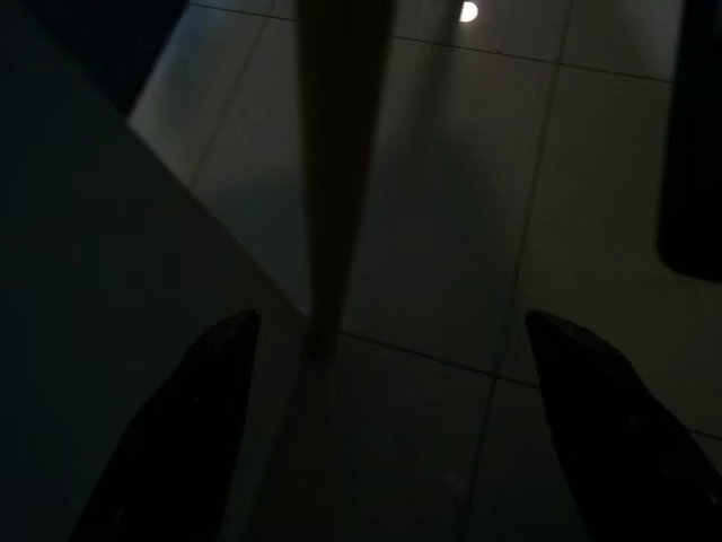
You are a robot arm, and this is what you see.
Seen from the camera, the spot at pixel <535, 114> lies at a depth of 835 mm.
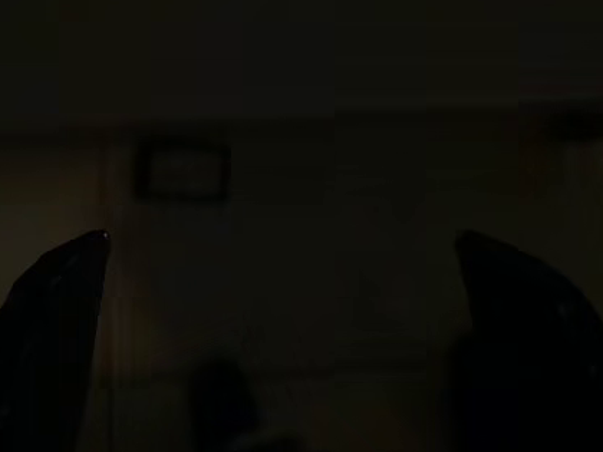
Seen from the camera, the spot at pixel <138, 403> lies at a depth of 622 mm.
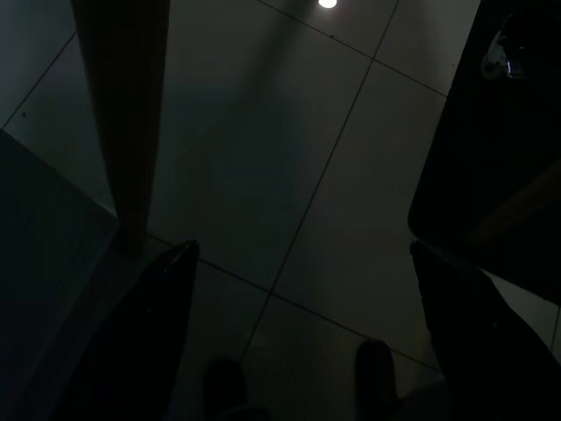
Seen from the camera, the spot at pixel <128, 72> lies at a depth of 228 mm.
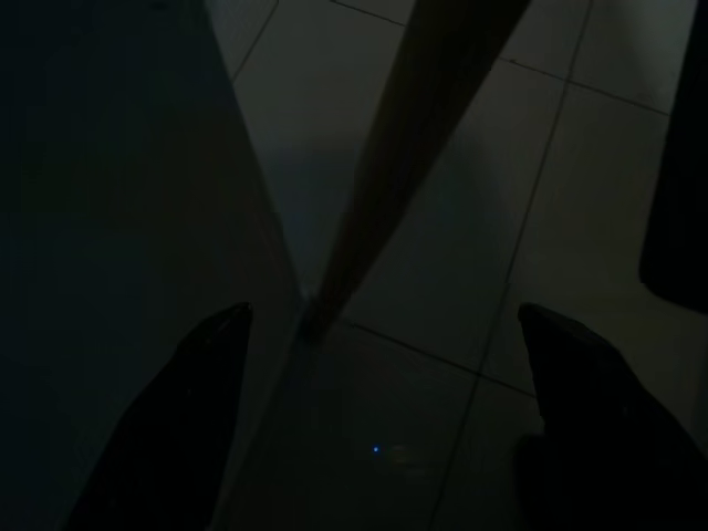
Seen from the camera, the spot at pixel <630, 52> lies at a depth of 879 mm.
